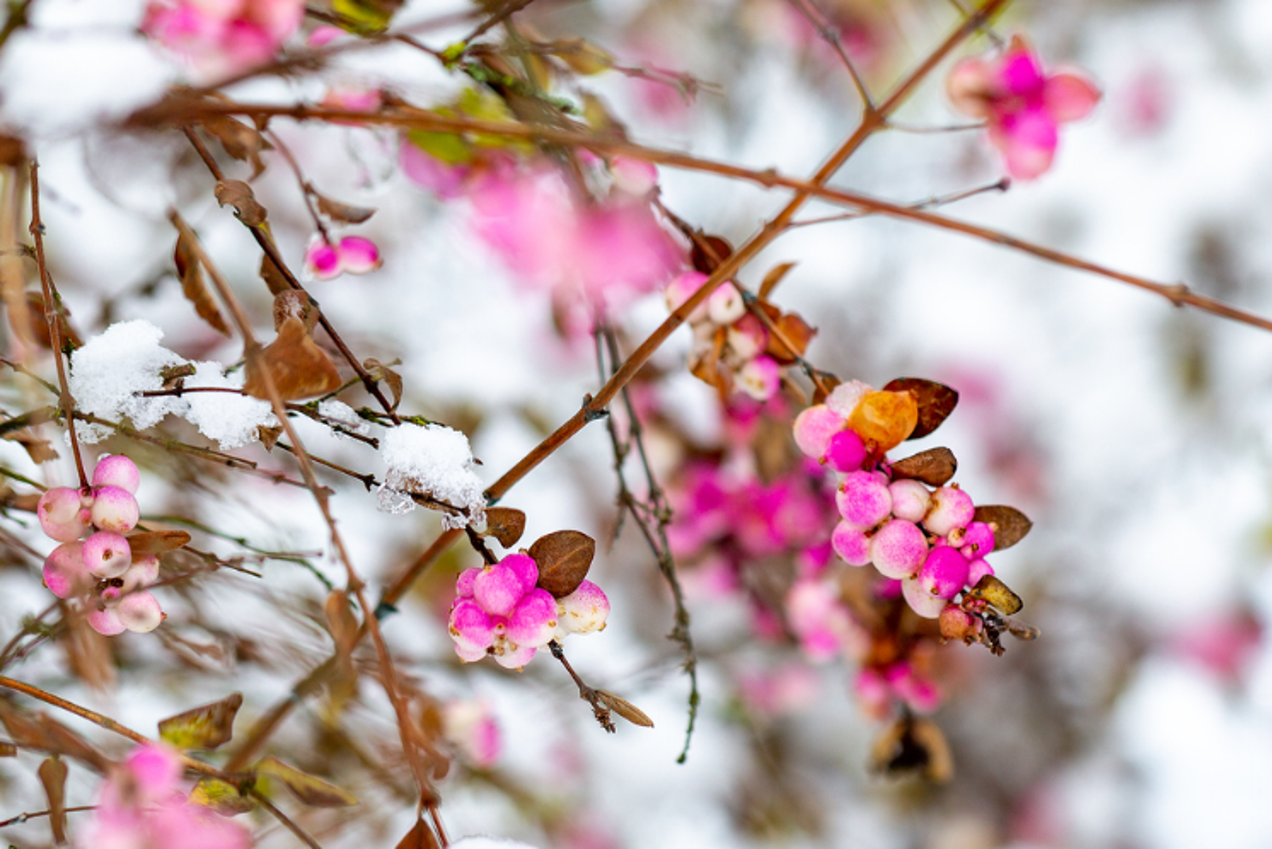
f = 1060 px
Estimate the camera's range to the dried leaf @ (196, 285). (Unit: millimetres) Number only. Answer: 205
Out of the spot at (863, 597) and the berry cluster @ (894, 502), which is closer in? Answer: berry cluster @ (894, 502)
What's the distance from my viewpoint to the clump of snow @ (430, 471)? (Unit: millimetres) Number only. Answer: 178
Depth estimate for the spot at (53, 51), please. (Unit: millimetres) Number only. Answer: 190
